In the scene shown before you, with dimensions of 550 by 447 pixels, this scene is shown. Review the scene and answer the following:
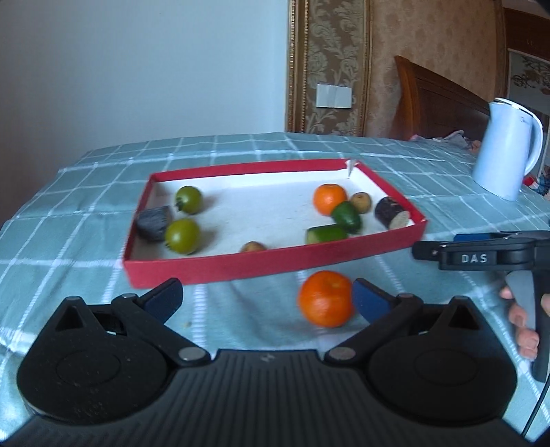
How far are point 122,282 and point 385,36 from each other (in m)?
1.361

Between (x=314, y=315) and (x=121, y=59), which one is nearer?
(x=314, y=315)

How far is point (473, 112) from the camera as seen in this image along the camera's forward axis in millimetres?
1384

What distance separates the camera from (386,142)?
685 millimetres

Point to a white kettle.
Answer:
(505, 151)

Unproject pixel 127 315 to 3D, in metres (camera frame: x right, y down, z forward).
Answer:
(-0.049, 0.034, 0.075)

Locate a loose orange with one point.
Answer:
(325, 298)

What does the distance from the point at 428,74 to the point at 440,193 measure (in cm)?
115.8

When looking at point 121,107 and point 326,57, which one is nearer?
point 121,107

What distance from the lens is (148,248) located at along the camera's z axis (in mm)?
243

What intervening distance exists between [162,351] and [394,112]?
1.427 metres

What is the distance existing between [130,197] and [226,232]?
18.5 cm

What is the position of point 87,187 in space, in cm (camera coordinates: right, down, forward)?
(-32.8, -5.4, 38.1)

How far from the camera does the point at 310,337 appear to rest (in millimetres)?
172

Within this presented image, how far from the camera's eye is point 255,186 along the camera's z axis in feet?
1.224

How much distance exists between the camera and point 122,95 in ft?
2.204

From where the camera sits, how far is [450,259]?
16.8 cm

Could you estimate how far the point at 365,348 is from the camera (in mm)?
62

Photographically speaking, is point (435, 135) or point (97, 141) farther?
point (435, 135)

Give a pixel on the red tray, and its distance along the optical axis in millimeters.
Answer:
(275,264), 218 millimeters
